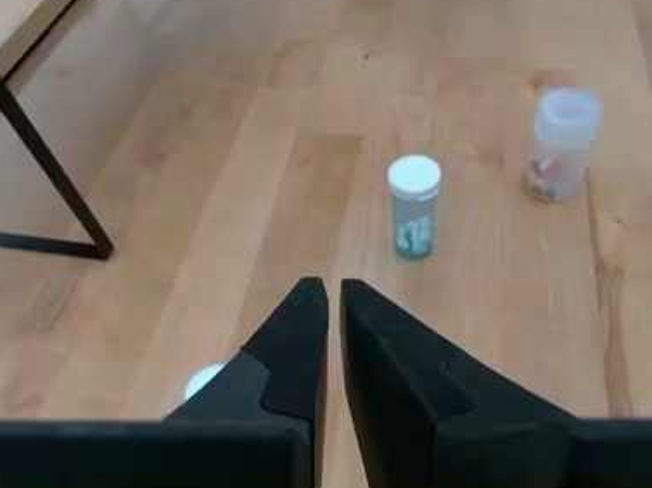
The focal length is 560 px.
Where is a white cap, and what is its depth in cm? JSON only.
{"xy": [415, 170], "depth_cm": 28.4}
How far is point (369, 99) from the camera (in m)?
0.419
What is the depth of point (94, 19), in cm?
57.6
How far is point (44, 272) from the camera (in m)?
0.365
